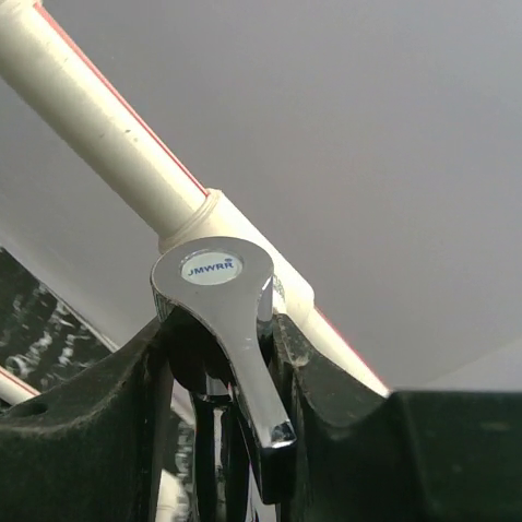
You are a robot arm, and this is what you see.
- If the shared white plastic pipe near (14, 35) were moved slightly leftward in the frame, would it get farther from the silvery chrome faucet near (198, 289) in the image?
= yes
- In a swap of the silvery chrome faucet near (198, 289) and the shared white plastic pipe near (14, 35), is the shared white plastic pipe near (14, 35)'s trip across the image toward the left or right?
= right
